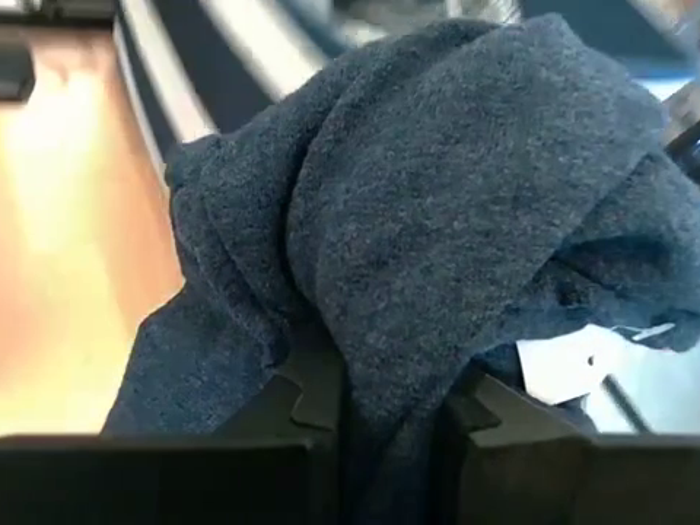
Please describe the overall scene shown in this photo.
A dark blue-grey piece of fabric is bunched up between the dark jaws of a gripper at the bottom of the view. The background is blurred, with a bright orange-brown surface on the left and dark and light stripes near the top. A white tag appears beside the fabric at the lower right.
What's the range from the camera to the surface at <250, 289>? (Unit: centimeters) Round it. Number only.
10
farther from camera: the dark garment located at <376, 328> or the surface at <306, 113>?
surface at <306, 113>
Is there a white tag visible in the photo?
Yes, a white tag with a small hole is visible at the lower right.
